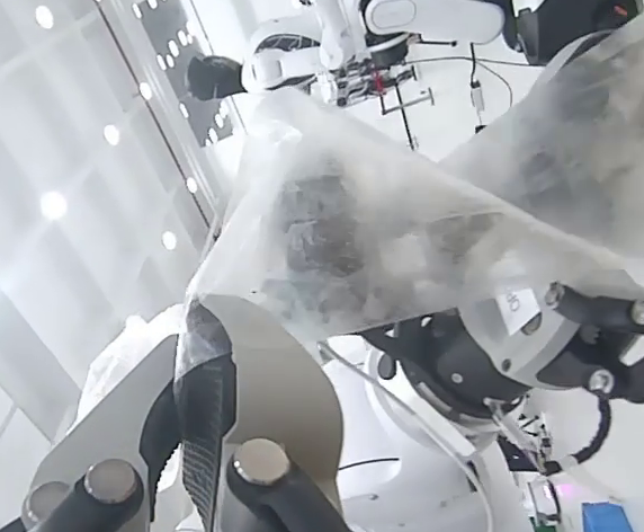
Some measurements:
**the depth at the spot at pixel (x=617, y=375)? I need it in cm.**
20.2

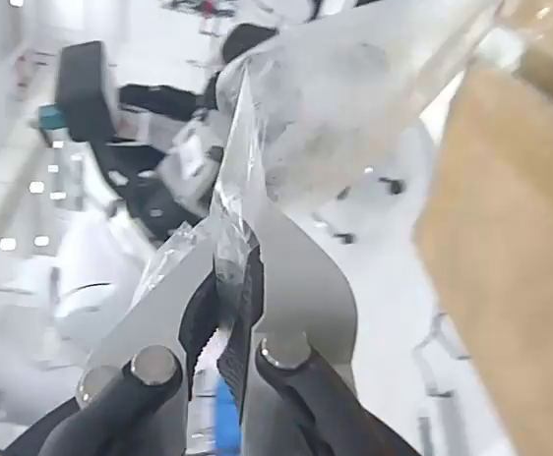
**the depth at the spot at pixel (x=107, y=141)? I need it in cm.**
29.5

